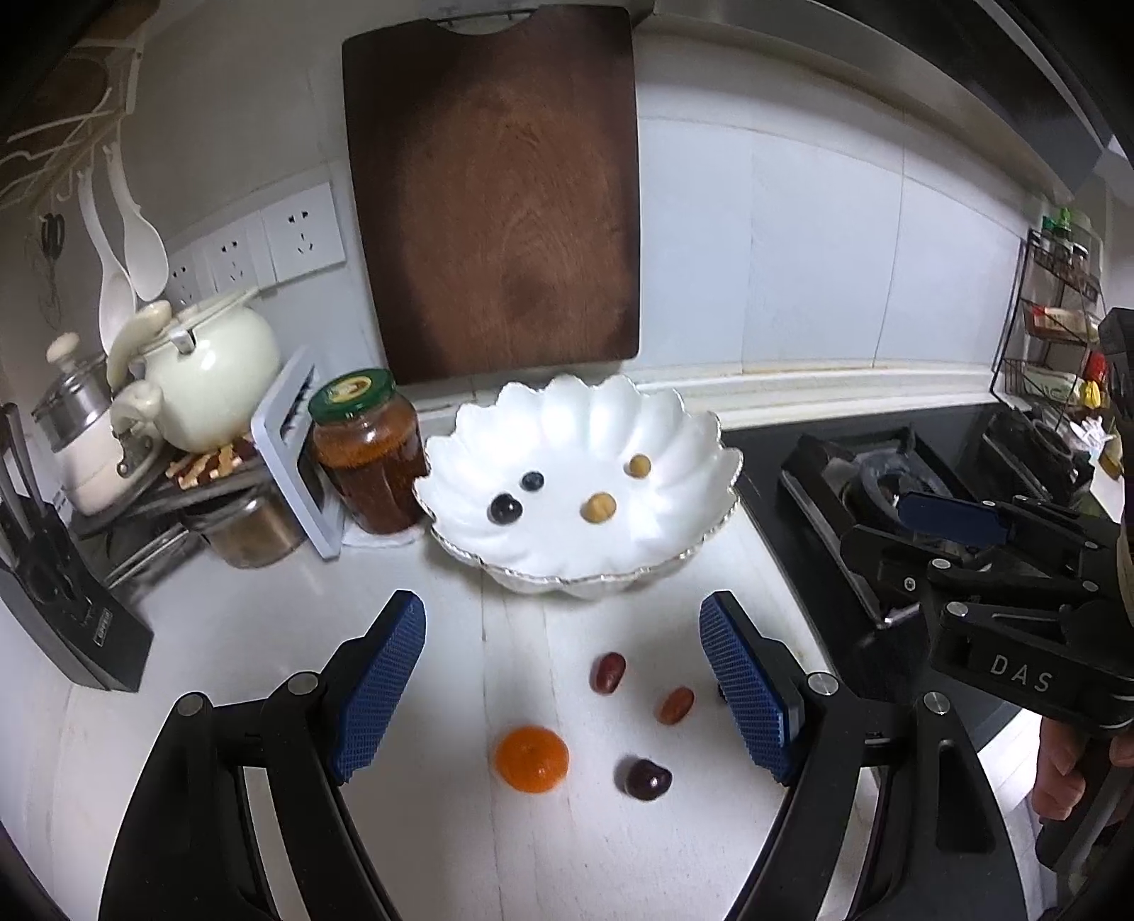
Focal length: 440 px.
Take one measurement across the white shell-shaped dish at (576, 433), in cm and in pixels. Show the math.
True size: about 27.1 cm
Opposite edges: (414, 484), (732, 489)
Apparent size = sqrt((732 - 414)^2 + (489 - 484)^2) = 318 px
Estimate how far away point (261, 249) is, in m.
0.332
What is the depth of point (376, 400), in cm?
33.5
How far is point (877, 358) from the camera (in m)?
0.530
